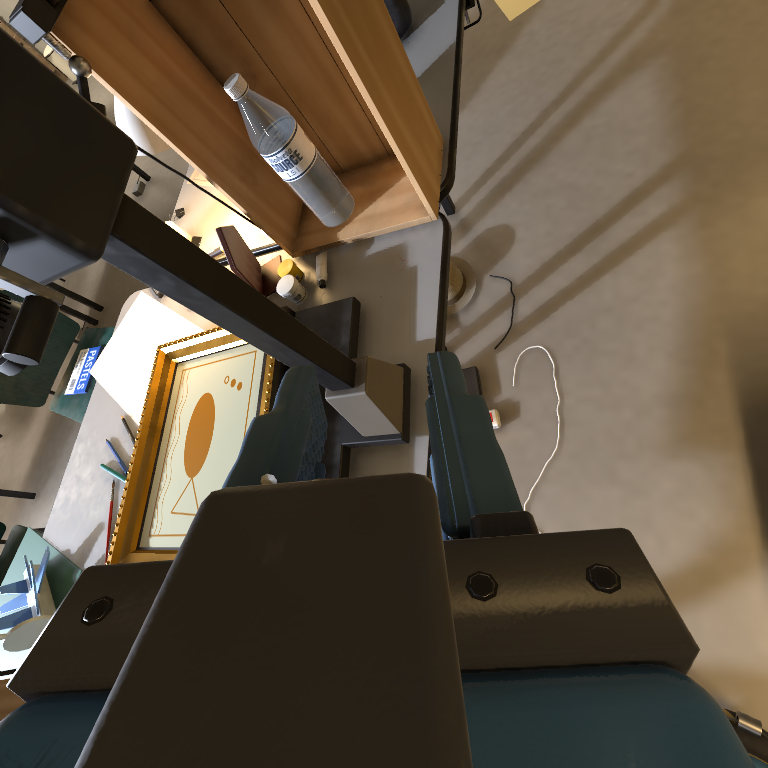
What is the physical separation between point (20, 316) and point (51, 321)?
0.047 feet

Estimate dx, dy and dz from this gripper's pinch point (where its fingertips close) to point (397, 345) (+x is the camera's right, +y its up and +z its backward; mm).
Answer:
(26, 66, -544)

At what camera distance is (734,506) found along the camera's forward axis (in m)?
1.005

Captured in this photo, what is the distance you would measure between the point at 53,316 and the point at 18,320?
1.7cm

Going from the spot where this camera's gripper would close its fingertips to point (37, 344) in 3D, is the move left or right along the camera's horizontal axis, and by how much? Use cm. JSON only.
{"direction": "left", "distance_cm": 19.7}

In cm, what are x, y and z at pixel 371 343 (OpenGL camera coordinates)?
(-2.1, 6.9, -73.0)

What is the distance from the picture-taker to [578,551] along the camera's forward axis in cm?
6.7

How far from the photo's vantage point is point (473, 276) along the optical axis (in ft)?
5.126

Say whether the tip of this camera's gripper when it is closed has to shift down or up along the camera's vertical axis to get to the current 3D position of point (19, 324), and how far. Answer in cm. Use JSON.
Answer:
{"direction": "up", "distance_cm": 3.7}

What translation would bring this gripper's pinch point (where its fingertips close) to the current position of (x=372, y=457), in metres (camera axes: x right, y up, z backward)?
(-0.014, -0.110, -0.494)

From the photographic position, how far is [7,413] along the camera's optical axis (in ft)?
9.872

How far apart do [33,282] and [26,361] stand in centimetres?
4.7

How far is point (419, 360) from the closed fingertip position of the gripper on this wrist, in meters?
0.519

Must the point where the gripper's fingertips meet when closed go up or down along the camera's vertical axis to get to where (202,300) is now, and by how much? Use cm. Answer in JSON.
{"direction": "up", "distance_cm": 7.2}

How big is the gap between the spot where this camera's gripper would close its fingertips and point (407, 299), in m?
0.588

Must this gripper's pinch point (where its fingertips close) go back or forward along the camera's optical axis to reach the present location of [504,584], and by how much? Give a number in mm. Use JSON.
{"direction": "back", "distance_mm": 94}

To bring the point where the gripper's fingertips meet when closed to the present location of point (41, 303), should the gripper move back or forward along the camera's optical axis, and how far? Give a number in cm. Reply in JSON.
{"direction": "forward", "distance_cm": 9.3}

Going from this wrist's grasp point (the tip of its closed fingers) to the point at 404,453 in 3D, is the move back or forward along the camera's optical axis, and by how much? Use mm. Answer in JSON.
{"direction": "forward", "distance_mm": 471}

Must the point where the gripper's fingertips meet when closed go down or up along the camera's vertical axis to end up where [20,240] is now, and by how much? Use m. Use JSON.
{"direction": "up", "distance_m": 0.084}

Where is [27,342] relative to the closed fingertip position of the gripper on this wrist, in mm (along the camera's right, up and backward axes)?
(-200, 26, -84)
